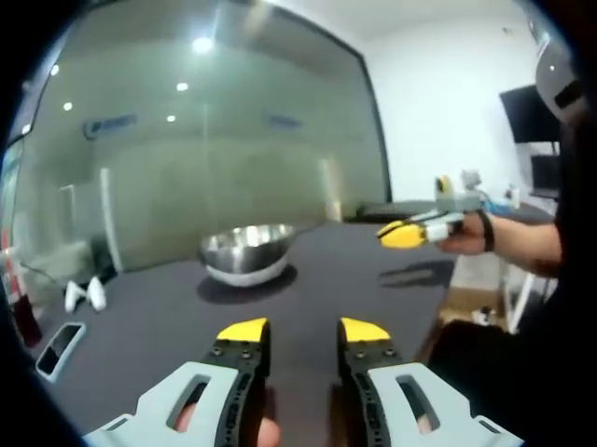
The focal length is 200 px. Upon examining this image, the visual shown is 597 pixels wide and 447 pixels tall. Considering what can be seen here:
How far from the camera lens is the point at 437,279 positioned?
256 millimetres

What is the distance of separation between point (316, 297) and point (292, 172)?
0.727m

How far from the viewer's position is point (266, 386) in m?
0.128

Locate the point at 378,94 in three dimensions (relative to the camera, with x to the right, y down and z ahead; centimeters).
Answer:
(63.1, -112.7, 133.3)

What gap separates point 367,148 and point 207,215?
1.155 metres

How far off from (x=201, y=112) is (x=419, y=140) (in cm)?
142.5

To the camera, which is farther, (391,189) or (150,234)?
(391,189)

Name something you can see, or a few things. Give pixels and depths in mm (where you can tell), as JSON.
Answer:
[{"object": "glass wall", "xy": [215, 141]}, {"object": "phone", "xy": [58, 345]}, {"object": "dark table", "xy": [326, 289], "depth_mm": 302}, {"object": "stainless steel bowl", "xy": [247, 251], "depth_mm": 275}]

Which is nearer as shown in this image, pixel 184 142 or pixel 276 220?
pixel 184 142

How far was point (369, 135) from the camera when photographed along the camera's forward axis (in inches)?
51.91

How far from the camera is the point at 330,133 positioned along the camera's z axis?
41.78 inches

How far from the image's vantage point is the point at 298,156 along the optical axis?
0.929 m

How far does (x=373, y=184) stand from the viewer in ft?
4.447

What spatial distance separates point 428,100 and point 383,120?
1.450ft

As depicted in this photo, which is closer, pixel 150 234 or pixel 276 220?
pixel 150 234

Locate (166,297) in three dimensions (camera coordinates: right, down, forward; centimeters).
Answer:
(-26.8, 13.9, 29.6)

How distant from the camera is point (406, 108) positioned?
120.5 cm

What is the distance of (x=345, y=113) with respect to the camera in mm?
1145
